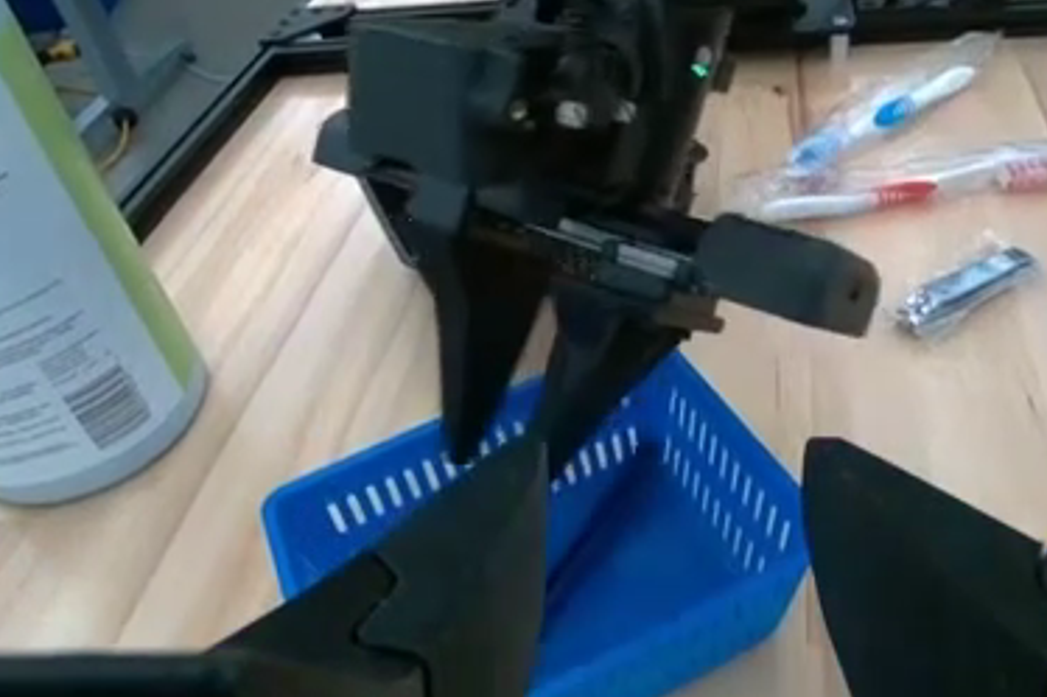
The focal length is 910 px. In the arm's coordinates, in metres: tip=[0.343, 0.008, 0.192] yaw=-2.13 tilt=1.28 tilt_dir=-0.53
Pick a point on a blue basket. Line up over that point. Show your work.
Blue basket: pixel (706, 496)
Where the gripper would land: below the image
Gap right in the image ~ 0.011 m
Gap up in the image ~ 0.153 m
Image right, in the arm's axes = (cos(yaw), sin(yaw)) = (cos(-2.13), sin(-2.13)) = (-0.531, -0.848)
Image up, in the arm's axes = (-sin(yaw), cos(yaw)) = (0.848, -0.531)
Move = gap right * image right + gap up * image up = 0.011 * (-0.531, -0.848) + 0.153 * (0.848, -0.531) = (0.124, -0.091) m
New position = tip + move = (0.343, 0.008) + (0.124, -0.091) = (0.467, -0.083) m
Distance to move = sqrt(0.124**2 + (-0.091)**2) = 0.154 m
Lined up already (within 0.02 m)? 0.154 >= 0.02, so no
